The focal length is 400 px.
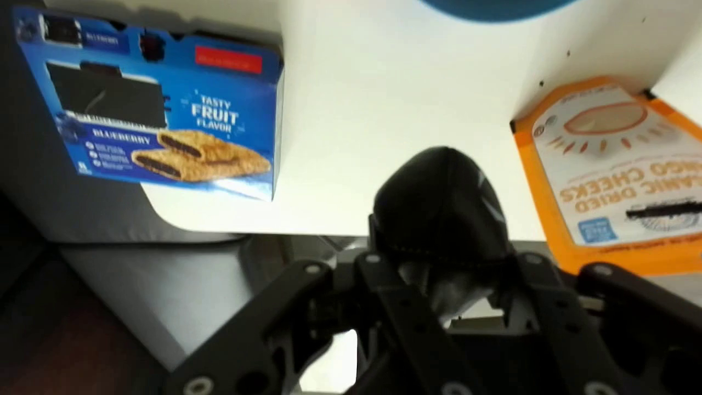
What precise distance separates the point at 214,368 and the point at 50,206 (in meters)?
1.042

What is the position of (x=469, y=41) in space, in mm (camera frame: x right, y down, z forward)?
(97, -132, 337)

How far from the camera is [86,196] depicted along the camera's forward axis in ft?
2.855

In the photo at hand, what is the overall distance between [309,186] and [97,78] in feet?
0.748

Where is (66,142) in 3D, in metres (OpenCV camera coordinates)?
(-0.268, -0.053, 0.377)

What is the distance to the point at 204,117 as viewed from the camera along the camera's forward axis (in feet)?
1.144

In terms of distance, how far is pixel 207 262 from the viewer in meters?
1.011

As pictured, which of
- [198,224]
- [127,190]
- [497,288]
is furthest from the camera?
[127,190]

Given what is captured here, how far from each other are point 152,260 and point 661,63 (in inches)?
41.68

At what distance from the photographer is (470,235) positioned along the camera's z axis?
0.140 meters

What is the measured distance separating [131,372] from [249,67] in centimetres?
139.3

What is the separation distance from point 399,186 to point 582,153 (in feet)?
0.725

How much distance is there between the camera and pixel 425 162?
0.158 metres

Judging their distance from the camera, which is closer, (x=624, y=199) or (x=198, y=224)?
(x=624, y=199)

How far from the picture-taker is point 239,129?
1.171ft

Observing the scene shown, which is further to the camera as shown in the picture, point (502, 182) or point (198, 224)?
point (198, 224)

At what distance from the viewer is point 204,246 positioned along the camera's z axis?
3.231ft

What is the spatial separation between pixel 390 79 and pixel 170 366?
5.065ft

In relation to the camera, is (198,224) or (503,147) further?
(198,224)

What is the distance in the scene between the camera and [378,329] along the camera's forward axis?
0.101 metres

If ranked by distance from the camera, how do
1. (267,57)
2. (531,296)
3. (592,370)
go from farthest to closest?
(267,57) → (531,296) → (592,370)

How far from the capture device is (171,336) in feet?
4.345

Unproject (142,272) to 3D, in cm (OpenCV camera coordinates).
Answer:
(-55.2, 19.3, 105.7)
